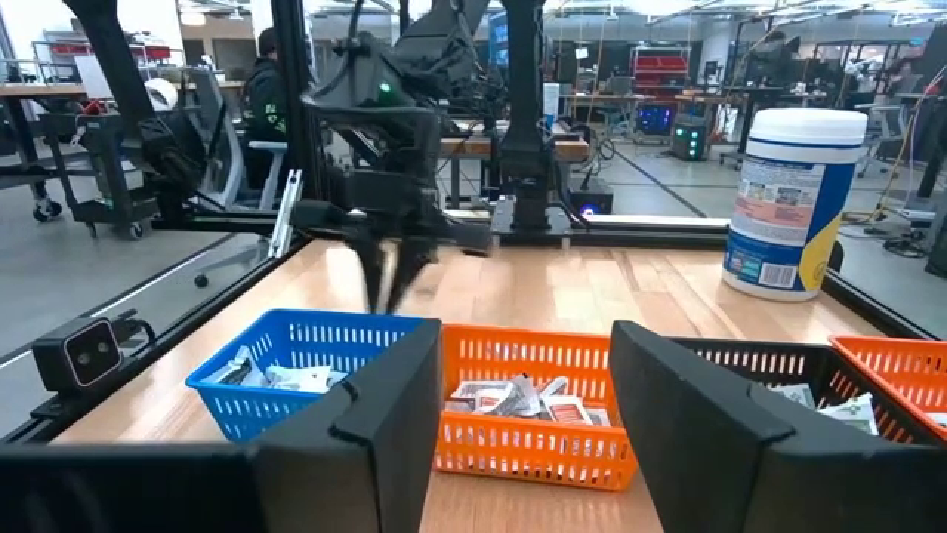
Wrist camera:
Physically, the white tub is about 211 millimetres in length.
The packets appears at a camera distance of 334 millimetres.
